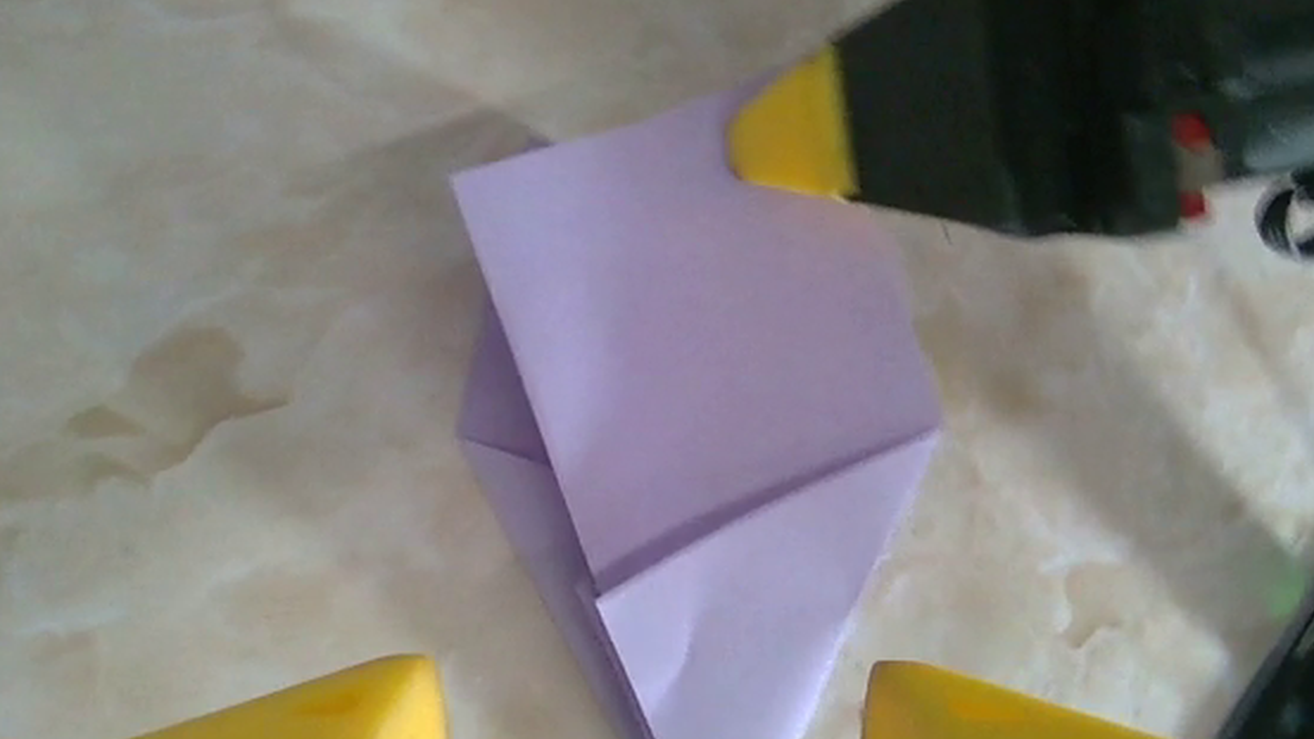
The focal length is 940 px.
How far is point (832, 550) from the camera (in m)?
0.236
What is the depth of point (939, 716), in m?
0.077
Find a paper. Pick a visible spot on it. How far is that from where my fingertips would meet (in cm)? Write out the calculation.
Where the fingertips would meet: at (655, 705), depth ≈ 9.4 cm
Paper: at (697, 428), depth ≈ 23.0 cm
Ahead = object depth − fingertip depth = 23.0 − 9.4 = 13.6 cm
Right of the fingertips ≈ 1.1 cm
Down from the fingertips ≈ -1.8 cm
Distance = √(ahead² + right² + down²) = √(13.6² + 1.1² + (-1.8)²) = 13.8 cm
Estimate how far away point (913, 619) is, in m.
0.298
